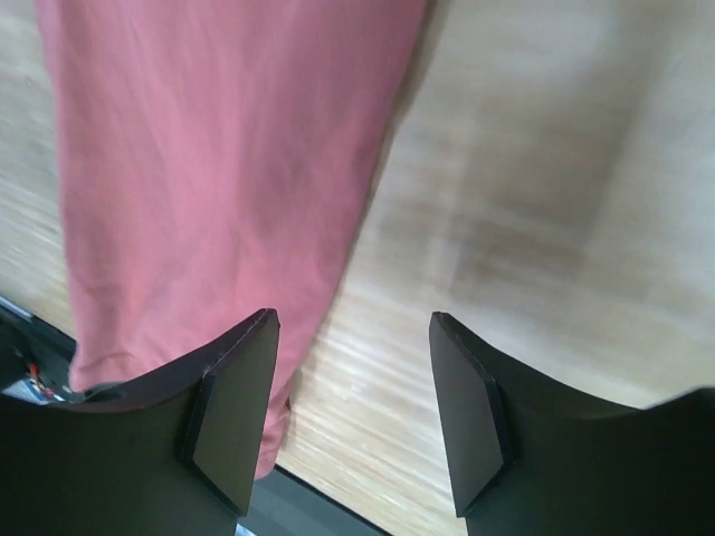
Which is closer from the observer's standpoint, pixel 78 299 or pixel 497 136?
pixel 497 136

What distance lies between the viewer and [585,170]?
117 mm

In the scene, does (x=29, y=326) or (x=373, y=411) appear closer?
(x=373, y=411)

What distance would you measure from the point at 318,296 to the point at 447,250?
6.4cm

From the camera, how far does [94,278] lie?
0.860ft

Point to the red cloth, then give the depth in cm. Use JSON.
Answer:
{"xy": [212, 166], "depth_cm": 18.5}

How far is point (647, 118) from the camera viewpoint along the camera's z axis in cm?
10.5

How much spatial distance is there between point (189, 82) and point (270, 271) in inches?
3.30

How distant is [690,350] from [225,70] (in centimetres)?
17.8

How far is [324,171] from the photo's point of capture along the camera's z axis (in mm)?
159

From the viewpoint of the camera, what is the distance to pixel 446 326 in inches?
4.94

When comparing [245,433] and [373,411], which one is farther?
[373,411]

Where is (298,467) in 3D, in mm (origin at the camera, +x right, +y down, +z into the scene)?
(-38, 127, 276)

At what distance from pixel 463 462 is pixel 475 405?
1.9 cm

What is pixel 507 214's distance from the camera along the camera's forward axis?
134mm

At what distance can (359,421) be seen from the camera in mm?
222

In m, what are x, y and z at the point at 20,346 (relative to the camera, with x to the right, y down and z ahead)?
(-0.309, 0.072, 0.395)

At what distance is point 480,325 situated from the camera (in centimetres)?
15.7
